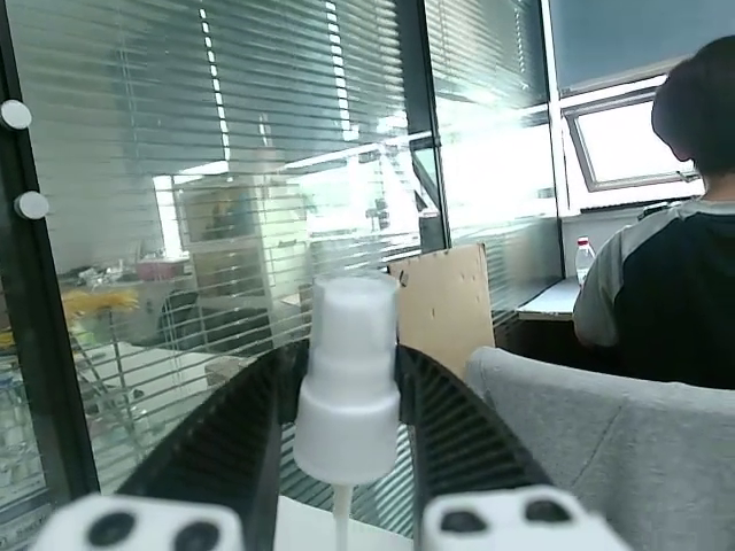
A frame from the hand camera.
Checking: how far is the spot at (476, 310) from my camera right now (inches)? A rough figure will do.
Estimated at 44 inches.
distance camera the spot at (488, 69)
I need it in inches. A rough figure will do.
Close to 52 inches.
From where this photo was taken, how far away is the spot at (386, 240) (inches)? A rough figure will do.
Depth: 41 inches.
